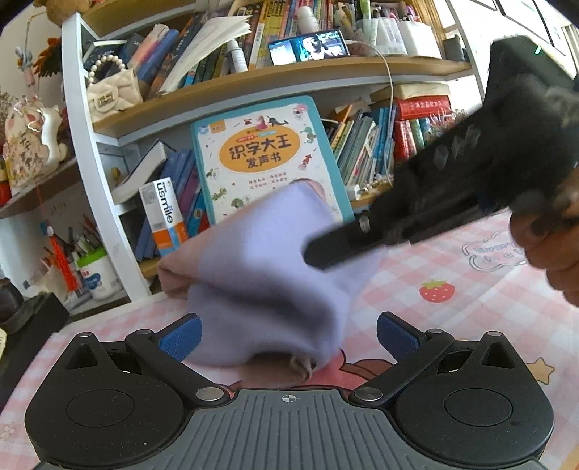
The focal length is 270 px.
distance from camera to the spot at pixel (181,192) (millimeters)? 496
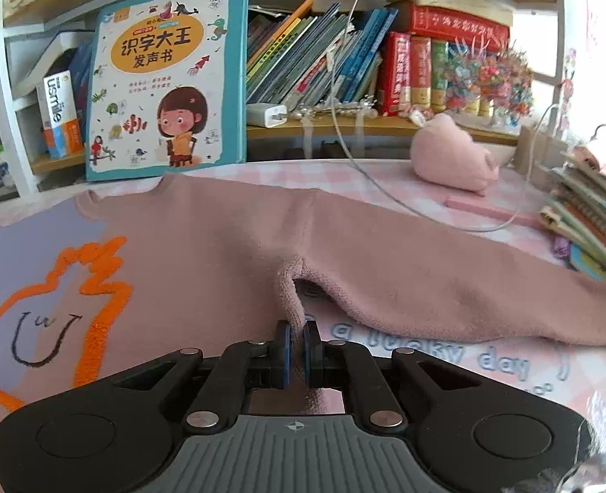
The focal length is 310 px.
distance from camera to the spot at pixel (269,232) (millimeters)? 215
